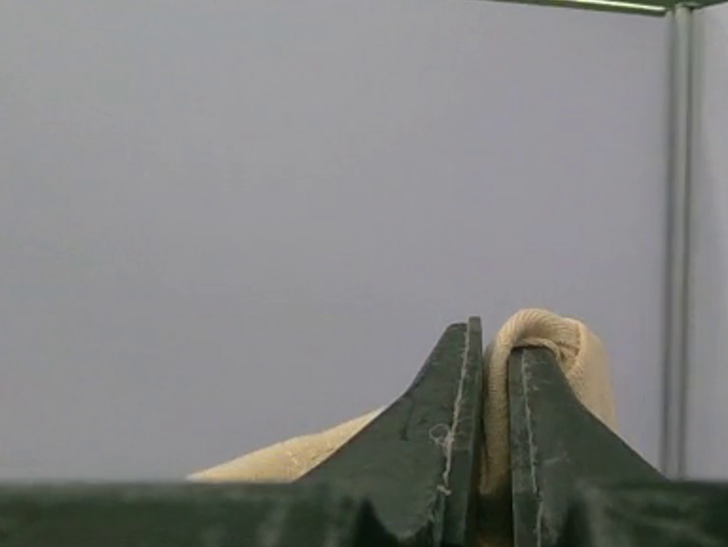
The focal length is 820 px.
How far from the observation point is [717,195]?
934 mm

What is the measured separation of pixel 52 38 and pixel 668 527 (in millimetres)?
852

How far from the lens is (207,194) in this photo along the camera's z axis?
0.847 m

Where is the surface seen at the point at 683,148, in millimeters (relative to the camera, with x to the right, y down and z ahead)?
(401, -157, 974)

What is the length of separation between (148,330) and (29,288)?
110 mm

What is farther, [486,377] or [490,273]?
[490,273]

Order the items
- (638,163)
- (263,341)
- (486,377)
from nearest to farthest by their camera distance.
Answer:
(486,377), (263,341), (638,163)

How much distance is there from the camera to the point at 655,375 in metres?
1.007

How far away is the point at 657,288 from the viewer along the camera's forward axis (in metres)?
0.995

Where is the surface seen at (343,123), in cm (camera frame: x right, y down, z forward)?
(-1.8, -15.7, 87.3)

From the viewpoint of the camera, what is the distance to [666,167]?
98.0 cm

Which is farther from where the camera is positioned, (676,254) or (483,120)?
(676,254)

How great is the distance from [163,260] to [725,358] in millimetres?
644

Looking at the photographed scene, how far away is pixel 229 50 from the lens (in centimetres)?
83.7

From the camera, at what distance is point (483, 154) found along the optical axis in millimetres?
915

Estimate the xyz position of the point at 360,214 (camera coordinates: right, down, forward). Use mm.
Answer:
(0, -63, 887)

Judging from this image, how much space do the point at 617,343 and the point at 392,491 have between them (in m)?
0.965

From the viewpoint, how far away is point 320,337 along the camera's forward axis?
890 millimetres

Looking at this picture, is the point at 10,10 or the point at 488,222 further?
the point at 488,222

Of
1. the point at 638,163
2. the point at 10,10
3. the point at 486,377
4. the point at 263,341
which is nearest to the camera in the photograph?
the point at 486,377

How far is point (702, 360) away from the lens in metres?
0.973

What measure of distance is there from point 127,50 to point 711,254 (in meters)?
0.684

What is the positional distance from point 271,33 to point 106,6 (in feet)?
0.491
